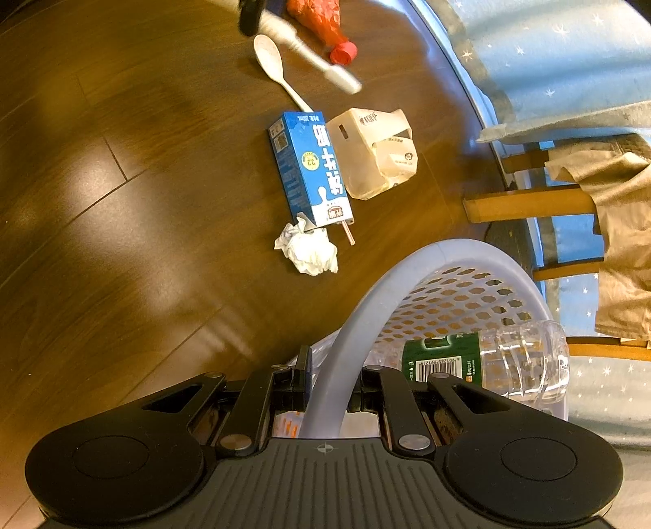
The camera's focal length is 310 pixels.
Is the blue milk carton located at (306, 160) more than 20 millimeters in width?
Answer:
yes
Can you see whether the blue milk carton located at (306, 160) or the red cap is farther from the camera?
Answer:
red cap
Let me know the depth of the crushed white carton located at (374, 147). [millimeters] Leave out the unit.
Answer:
298
